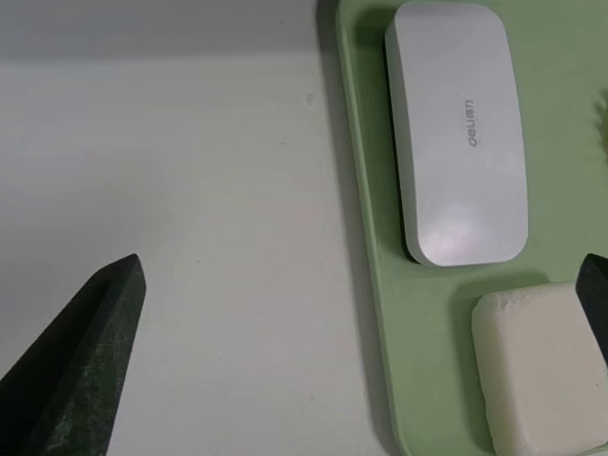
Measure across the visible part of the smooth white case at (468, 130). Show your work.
True size: about 6.3 cm
Edges: (396, 137), (521, 125)
Size in the image = sqrt((521 - 396)^2 + (137 - 125)^2) = 126 px
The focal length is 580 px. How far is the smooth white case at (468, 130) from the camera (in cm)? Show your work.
Depth = focal length * true size / size in the image = 580 * 6.3 / 126 = 29.0 cm
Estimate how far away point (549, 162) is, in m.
0.33
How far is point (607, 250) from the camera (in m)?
0.33
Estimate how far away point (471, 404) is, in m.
0.30
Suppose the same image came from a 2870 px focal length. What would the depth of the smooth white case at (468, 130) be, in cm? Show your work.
Depth = focal length * true size / size in the image = 2870 * 6.3 / 126 = 143.5 cm
